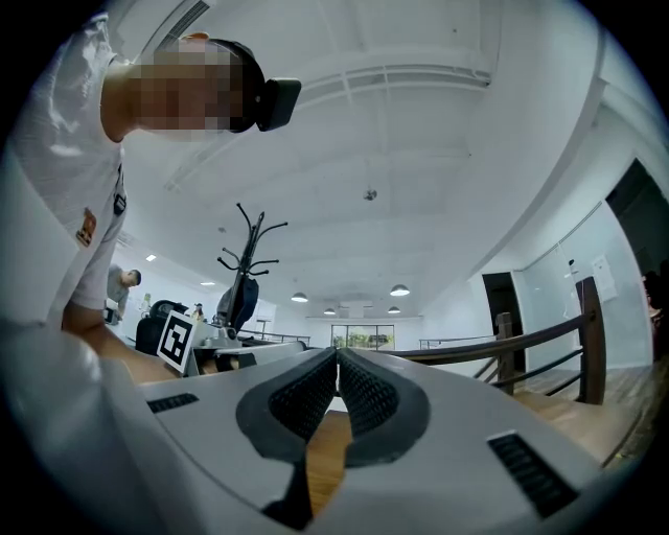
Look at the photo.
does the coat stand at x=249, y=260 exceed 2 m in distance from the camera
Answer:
no
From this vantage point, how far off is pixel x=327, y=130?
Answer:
By my estimate, pixel x=327, y=130 is 2.06 m from the camera.
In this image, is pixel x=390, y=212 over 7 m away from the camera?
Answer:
no
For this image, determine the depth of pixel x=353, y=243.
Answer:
Relative to the camera, pixel x=353, y=243 sits at a depth of 4.64 m.
